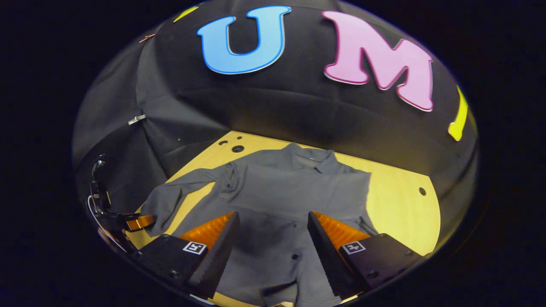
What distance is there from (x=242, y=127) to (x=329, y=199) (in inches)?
19.06

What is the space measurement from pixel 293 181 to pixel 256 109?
31.6 centimetres

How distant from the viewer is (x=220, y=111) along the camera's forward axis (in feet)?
1.76

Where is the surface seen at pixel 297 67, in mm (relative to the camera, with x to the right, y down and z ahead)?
(63, -278, 299)

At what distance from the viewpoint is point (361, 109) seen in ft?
1.09

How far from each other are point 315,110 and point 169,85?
27.25 inches

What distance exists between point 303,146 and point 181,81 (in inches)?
25.24

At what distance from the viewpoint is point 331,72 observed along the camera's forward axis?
274mm

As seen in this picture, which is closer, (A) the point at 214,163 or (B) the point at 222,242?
(B) the point at 222,242

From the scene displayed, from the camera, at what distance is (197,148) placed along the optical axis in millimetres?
735

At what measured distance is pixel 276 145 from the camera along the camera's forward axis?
1.919 feet

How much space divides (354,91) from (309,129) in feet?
0.76

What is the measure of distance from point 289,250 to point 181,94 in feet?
2.59

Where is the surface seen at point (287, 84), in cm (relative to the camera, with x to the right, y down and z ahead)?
(3.9, -24.5, 35.5)

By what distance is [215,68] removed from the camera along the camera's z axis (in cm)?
33.8

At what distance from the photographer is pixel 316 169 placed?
1.478ft

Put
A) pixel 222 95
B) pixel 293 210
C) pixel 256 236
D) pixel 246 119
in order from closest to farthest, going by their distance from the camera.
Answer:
pixel 256 236, pixel 293 210, pixel 222 95, pixel 246 119

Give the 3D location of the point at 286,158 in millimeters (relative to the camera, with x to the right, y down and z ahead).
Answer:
(43, 5, 504)

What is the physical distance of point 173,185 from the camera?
0.35 meters

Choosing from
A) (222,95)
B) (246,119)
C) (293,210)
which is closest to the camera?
(293,210)

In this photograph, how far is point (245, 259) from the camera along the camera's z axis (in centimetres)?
20.6

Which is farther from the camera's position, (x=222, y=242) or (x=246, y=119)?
(x=246, y=119)

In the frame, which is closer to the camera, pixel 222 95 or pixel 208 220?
pixel 208 220
